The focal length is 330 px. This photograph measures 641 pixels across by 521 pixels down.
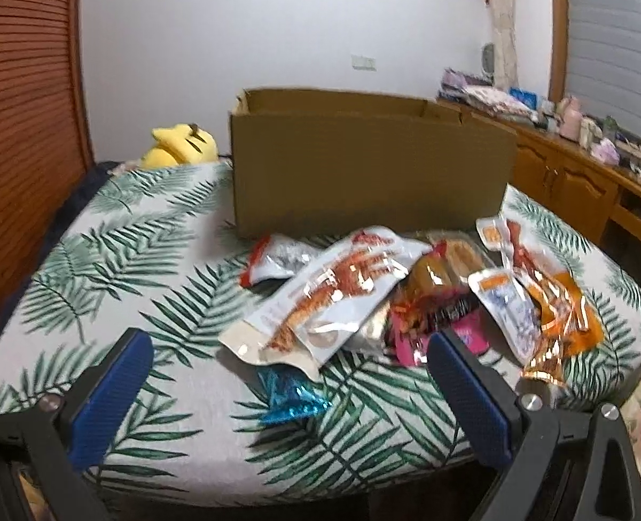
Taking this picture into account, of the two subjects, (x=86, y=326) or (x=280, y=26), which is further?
(x=280, y=26)

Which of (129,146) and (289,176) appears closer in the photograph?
(289,176)

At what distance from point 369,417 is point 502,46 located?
234.0 cm

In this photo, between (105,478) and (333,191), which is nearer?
(105,478)

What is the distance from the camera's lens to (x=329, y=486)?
0.140m

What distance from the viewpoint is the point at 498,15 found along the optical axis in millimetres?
1466

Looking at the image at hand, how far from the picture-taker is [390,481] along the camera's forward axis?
14.8 cm

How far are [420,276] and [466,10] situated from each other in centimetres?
259.1

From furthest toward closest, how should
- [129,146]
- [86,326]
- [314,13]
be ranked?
[129,146], [314,13], [86,326]

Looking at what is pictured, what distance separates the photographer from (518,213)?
0.418m

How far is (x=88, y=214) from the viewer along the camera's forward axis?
13.15 inches

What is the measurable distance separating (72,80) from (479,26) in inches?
103.56

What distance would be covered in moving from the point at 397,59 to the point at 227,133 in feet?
4.195

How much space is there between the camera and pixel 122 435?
13.6 cm

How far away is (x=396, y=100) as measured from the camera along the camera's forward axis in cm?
47.4

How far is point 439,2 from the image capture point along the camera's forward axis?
5.521 ft

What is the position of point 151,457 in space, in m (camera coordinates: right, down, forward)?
(-0.083, 0.104, 0.130)

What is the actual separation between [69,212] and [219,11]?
157.0 centimetres

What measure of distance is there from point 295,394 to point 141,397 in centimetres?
9.2

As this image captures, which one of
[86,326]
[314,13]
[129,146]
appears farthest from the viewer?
[129,146]

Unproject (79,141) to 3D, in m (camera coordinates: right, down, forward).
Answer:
(-0.850, -0.414, 0.875)

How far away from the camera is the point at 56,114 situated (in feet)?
2.279

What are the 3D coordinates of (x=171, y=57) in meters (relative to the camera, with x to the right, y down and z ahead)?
(-0.892, -1.235, 1.573)
